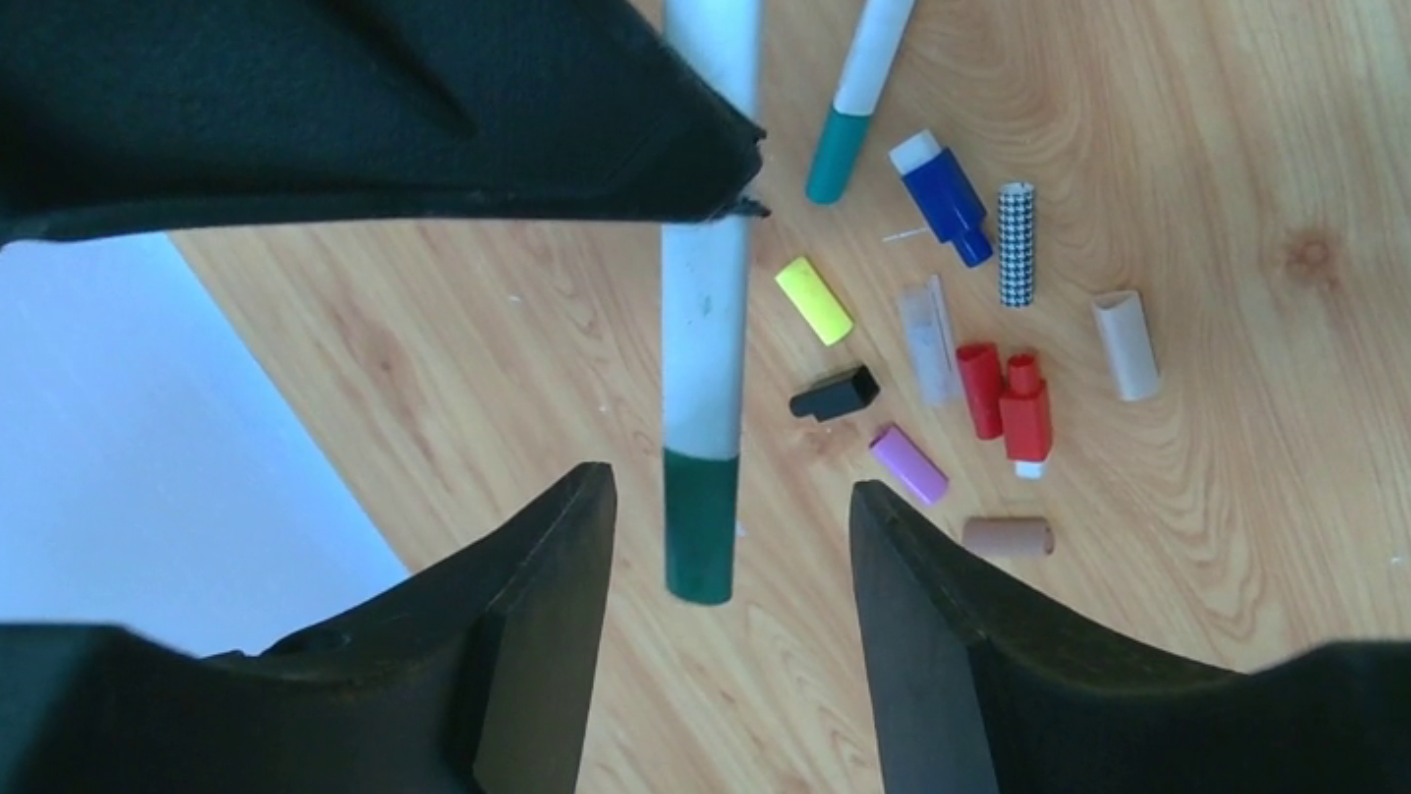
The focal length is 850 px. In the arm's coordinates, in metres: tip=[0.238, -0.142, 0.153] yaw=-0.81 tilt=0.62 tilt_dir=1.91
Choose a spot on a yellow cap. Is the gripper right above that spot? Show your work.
Yellow cap: pixel (800, 283)
Spot straight below the gripper: (728, 485)
Offset right in the image ≈ -0.059 m, ignoring height (the point only appears right of the landing spot because of the viewpoint)
Offset up in the image ≈ -0.040 m, ignoring height (the point only appears above the landing spot because of the viewpoint)
Image right, in the arm's axes = (cos(yaw), sin(yaw)) = (cos(-0.81), sin(-0.81)) = (0.689, -0.724)
Image up, in the arm's axes = (-sin(yaw), cos(yaw)) = (0.724, 0.689)
Move = offset right × image right + offset up × image up = -0.059 × (0.689, -0.724) + (-0.040) × (0.724, 0.689) = (-0.070, 0.015) m
New position = tip + move = (0.238, -0.142) + (-0.070, 0.015) = (0.168, -0.127) m
Length of the move = √((-0.070)² + 0.015²) = 0.072 m
Lined up (within 0.02 m)? 0.072 ≥ 0.02, so no
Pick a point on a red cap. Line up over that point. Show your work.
Red cap: pixel (979, 360)
Spot straight below the gripper: (728, 485)
Offset right in the image ≈ 0.005 m
Offset up in the image ≈ -0.048 m, ignoring height (the point only appears above the landing spot because of the viewpoint)
Image right, in the arm's axes = (cos(yaw), sin(yaw)) = (cos(-0.81), sin(-0.81)) = (0.689, -0.724)
Image up, in the arm's axes = (-sin(yaw), cos(yaw)) = (0.724, 0.689)
Move = offset right × image right + offset up × image up = 0.005 × (0.689, -0.724) + (-0.048) × (0.724, 0.689) = (-0.031, -0.037) m
New position = tip + move = (0.238, -0.142) + (-0.031, -0.037) = (0.207, -0.179) m
Length of the move = √((-0.031)² + (-0.037)²) = 0.048 m
Lined up before moving (within 0.02 m)? 0.048 ≥ 0.02, so no
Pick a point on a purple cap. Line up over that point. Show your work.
Purple cap: pixel (893, 449)
Spot straight below the gripper: (728, 485)
Offset right in the image ≈ -0.017 m, ignoring height (the point only appears right of the landing spot because of the viewpoint)
Offset up in the image ≈ -0.095 m, ignoring height (the point only appears above the landing spot because of the viewpoint)
Image right, in the arm's axes = (cos(yaw), sin(yaw)) = (cos(-0.81), sin(-0.81)) = (0.689, -0.724)
Image up, in the arm's axes = (-sin(yaw), cos(yaw)) = (0.724, 0.689)
Move = offset right × image right + offset up × image up = -0.017 × (0.689, -0.724) + (-0.095) × (0.724, 0.689) = (-0.080, -0.053) m
New position = tip + move = (0.238, -0.142) + (-0.080, -0.053) = (0.158, -0.195) m
Length of the move = √((-0.080)² + (-0.053)²) = 0.096 m
Lined up before moving (within 0.02 m)? 0.096 ≥ 0.02, so no
